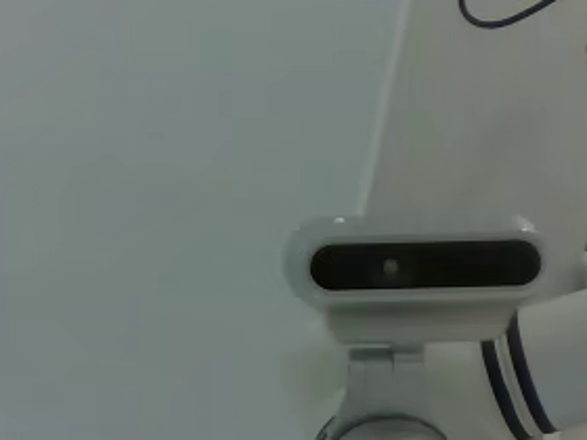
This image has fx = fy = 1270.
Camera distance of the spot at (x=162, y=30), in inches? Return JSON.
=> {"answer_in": 35.4}
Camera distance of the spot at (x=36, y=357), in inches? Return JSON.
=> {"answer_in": 35.5}
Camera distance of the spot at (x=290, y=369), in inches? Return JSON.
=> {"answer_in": 34.6}
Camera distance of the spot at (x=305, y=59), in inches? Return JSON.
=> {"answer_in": 35.3}
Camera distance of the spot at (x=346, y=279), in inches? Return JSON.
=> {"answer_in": 20.5}
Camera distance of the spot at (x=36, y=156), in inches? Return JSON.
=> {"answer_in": 35.5}
